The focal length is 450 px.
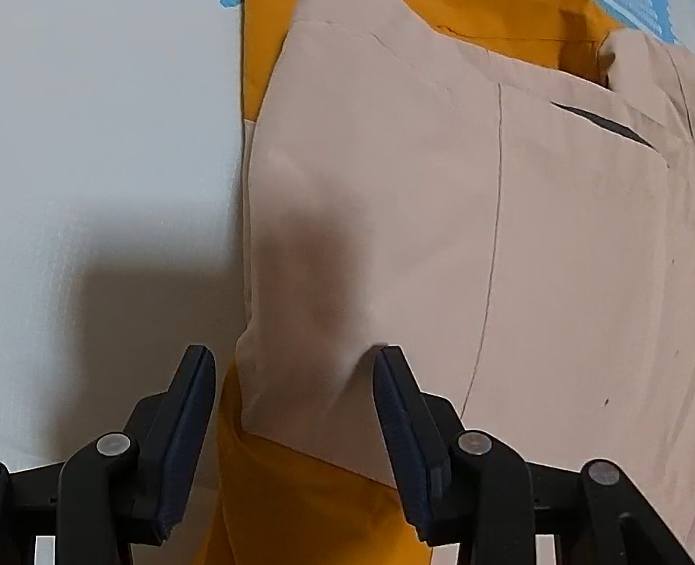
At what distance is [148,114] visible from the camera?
17.7 cm

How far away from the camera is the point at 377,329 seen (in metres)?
0.12

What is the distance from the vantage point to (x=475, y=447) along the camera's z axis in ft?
0.25

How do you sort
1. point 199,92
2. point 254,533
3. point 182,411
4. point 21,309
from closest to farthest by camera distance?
point 182,411 < point 254,533 < point 21,309 < point 199,92

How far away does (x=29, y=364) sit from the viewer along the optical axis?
0.16m

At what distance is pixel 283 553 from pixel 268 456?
3.2cm

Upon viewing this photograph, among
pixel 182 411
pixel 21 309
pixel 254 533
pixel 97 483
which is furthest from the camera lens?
pixel 21 309

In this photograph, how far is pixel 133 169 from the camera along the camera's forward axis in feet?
0.58

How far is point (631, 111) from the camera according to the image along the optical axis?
0.18 m

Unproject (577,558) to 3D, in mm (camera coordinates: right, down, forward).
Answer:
(39, 46, 58)

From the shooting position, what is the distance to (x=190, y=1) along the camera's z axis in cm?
18.2

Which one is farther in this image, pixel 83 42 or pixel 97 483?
pixel 83 42

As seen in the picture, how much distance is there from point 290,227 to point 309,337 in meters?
0.03

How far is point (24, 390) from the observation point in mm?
158

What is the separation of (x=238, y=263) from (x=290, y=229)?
7.6 centimetres

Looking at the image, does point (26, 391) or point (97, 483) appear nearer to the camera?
point (97, 483)

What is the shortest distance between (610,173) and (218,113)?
0.18 meters

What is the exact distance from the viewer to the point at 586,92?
6.92 inches

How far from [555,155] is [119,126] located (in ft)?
0.61

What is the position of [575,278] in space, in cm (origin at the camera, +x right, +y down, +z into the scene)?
(8.8, 0.0, 15.8)

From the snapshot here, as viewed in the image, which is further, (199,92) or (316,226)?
(199,92)

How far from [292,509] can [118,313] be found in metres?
0.11

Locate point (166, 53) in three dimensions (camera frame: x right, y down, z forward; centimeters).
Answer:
(-8.3, -10.7, 17.9)
